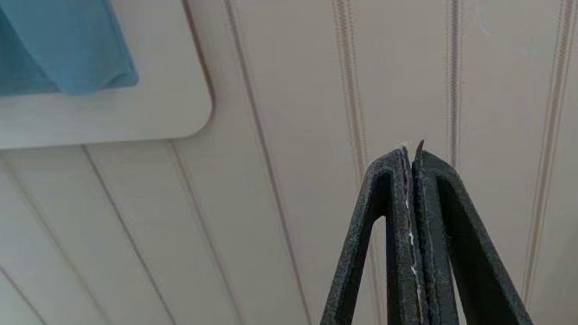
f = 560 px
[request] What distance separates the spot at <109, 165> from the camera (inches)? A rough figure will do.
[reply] 32 inches
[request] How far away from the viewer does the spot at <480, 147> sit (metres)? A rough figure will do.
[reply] 0.71 metres
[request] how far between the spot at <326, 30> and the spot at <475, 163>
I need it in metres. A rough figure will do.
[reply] 0.27 metres
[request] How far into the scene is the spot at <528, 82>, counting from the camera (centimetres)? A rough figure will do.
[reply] 64 centimetres
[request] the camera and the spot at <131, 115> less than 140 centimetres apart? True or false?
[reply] true
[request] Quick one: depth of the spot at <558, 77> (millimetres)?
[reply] 630 millimetres
